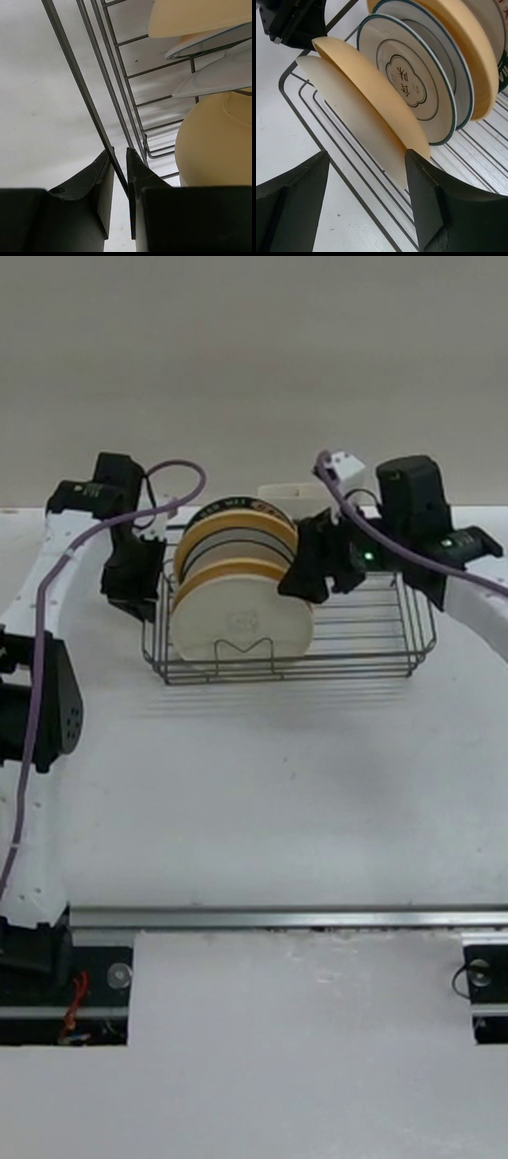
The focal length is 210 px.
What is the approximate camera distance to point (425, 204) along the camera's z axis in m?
0.096

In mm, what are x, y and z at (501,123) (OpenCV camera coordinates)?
(173, -3, 306)

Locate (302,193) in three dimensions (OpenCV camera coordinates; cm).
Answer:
(-3.7, 3.2, 9.6)

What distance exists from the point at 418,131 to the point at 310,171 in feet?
0.356

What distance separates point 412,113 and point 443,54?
0.215 feet

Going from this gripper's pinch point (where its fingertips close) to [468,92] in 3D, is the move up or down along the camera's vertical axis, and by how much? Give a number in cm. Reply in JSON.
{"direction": "up", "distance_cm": 5.4}

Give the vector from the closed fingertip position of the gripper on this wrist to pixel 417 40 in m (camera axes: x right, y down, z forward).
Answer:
(0.042, -0.100, 0.045)

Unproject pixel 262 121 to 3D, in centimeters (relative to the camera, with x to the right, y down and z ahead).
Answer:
(-25.7, -0.9, 44.1)

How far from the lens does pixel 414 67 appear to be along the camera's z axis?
0.241 m

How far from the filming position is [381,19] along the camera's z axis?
0.223 meters

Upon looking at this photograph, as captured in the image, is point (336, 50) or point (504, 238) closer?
point (504, 238)

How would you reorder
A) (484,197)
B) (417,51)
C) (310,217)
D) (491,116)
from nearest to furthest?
(484,197) → (310,217) → (417,51) → (491,116)

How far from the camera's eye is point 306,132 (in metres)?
0.402

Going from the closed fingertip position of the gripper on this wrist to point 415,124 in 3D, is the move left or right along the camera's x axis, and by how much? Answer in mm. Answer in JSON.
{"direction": "right", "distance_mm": 39}

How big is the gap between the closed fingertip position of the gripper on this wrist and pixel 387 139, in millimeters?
31

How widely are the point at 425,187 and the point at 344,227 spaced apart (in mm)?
297

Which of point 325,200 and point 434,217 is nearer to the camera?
point 434,217

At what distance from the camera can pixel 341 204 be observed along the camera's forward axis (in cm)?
35.2

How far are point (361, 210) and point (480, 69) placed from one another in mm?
273

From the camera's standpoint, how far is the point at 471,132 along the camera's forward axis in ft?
1.038

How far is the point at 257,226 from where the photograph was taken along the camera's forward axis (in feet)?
0.196

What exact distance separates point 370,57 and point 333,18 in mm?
205

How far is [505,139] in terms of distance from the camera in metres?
0.301

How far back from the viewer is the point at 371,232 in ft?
1.082

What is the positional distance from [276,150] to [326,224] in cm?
17.8

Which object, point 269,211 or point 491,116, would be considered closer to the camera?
point 269,211

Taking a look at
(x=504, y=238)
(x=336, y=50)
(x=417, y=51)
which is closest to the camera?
(x=504, y=238)
